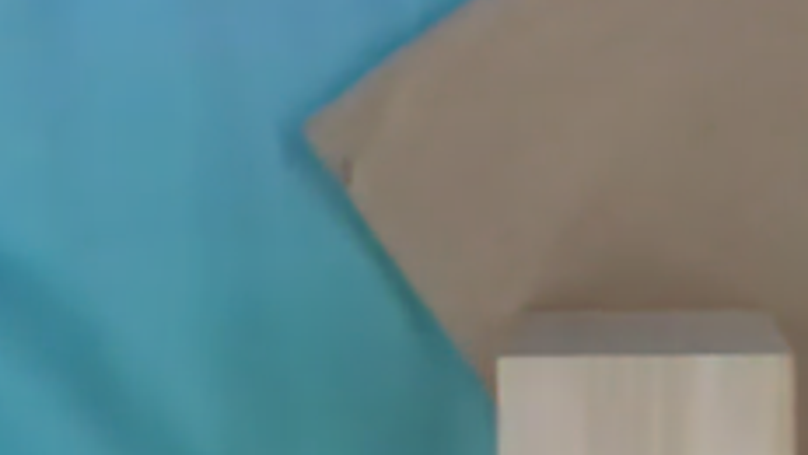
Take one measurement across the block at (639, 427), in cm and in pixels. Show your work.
True size ≈ 5.8 cm
Opposite edges: (498, 431), (791, 423)
Apparent size = √((791 - 498)² + (431 - 423)²) = 293 px
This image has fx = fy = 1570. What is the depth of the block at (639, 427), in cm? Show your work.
Distance from the camera = focal length × true size / apparent size = 1570 × 5.8 / 293 = 31.1 cm
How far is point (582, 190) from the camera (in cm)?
37.1
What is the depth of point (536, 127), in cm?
37.2
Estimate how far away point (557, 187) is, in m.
0.371
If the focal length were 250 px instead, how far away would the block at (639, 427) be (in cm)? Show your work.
Distance from the camera = focal length × true size / apparent size = 250 × 5.8 / 293 = 4.9 cm
